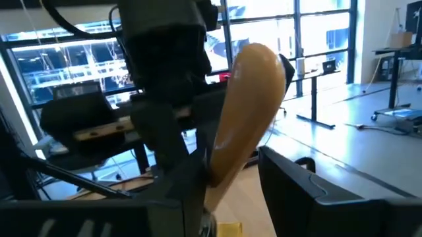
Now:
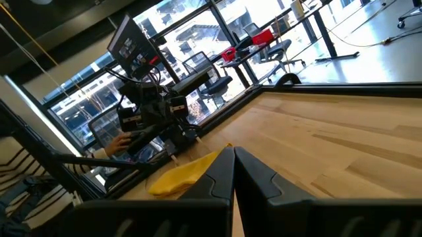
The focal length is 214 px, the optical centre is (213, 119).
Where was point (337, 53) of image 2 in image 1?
[316, 118]
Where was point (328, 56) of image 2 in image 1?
[309, 117]
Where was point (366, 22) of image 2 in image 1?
[346, 100]
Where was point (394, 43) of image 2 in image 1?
[365, 132]
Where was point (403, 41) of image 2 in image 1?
[372, 132]
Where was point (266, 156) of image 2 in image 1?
out of view
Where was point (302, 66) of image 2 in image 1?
[283, 116]
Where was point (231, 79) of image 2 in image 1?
hidden
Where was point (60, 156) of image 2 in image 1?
[26, 156]
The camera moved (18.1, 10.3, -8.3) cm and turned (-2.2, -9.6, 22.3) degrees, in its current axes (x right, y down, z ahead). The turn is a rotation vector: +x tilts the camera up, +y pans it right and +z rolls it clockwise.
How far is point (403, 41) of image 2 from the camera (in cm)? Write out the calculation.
In image 1: (372, 132)
Lens distortion: small
Without the rotation = (372, 132) rotated by (2.2, 9.6, -22.3) degrees = (426, 46)
Parallax in x = 426 - 403 = 23 px
Pixels from centre = 426 - 213 = 213 px
Depth = (focal length * move right - pixels from centre * move ahead) / parallax = (214 * 18.1 - 213 * (-8.3)) / 23 = (3873.4 - (-1767.9)) / 23 = 5641.3 / 23 = 245.3 cm
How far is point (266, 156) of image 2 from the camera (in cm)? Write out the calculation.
In image 1: out of view, so can't triangulate
Depth ~ 45.5 cm
